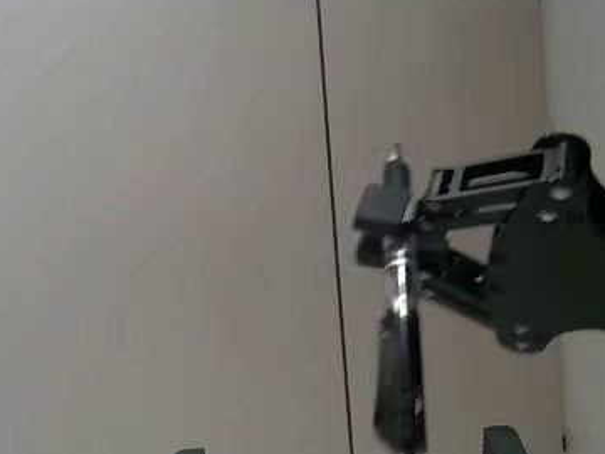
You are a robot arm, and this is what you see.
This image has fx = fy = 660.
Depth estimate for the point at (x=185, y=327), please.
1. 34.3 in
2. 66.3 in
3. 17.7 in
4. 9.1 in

3

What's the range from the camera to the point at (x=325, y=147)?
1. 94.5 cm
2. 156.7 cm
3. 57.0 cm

3

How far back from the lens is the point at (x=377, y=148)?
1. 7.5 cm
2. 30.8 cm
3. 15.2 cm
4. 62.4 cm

4

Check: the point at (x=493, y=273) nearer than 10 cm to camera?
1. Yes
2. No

2

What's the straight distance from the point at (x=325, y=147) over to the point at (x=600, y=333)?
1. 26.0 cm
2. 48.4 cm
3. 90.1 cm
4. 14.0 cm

2

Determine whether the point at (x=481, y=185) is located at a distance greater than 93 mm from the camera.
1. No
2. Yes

2

